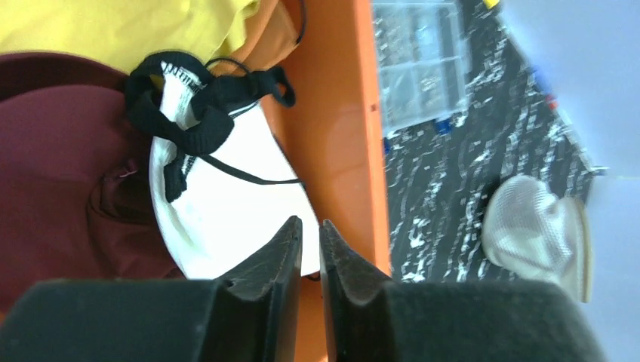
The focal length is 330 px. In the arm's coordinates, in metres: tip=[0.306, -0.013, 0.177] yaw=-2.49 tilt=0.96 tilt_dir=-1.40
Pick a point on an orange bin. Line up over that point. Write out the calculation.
Orange bin: at (327, 131)
Spot straight below the gripper: (239, 203)
Error right in the picture ≈ 0.080 m
Error up in the picture ≈ 0.054 m
Picture right, in the arm's axes = (cos(yaw), sin(yaw)) = (cos(-2.49), sin(-2.49)) = (-0.795, -0.606)
Picture up, in the arm's axes = (-sin(yaw), cos(yaw)) = (0.606, -0.795)
Move = error right × picture right + error up × picture up = 0.080 × (-0.795, -0.606) + 0.054 × (0.606, -0.795) = (-0.031, -0.091) m
Target = tip + move = (0.306, -0.013) + (-0.031, -0.091) = (0.275, -0.104) m
Length of the move = √((-0.031)² + (-0.091)²) = 0.096 m
Lined up before moving (within 0.02 m)? 0.096 ≥ 0.02, so no
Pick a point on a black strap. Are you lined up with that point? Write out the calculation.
Black strap: at (227, 93)
Spot straight below the gripper: (239, 203)
Error right in the picture ≈ -0.013 m
Error up in the picture ≈ 0.069 m
Picture right, in the arm's axes = (cos(yaw), sin(yaw)) = (cos(-2.49), sin(-2.49)) = (-0.795, -0.606)
Picture up, in the arm's axes = (-sin(yaw), cos(yaw)) = (0.606, -0.795)
Move = error right × picture right + error up × picture up = -0.013 × (-0.795, -0.606) + 0.069 × (0.606, -0.795) = (0.052, -0.047) m
Target = tip + move = (0.306, -0.013) + (0.052, -0.047) = (0.358, -0.060) m
Length of the move = √(0.052² + (-0.047)²) = 0.070 m
Lined up (within 0.02 m)? 0.070 ≥ 0.02, so no
